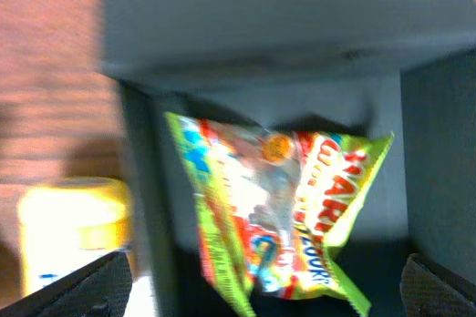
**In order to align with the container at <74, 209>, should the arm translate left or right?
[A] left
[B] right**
A

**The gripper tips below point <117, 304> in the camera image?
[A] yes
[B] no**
B

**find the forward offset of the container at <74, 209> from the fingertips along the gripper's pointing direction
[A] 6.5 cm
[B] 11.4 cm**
A

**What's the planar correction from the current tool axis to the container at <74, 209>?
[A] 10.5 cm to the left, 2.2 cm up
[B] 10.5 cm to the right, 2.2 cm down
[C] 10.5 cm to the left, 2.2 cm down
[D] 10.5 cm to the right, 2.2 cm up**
C

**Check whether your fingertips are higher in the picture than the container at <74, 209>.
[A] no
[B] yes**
A

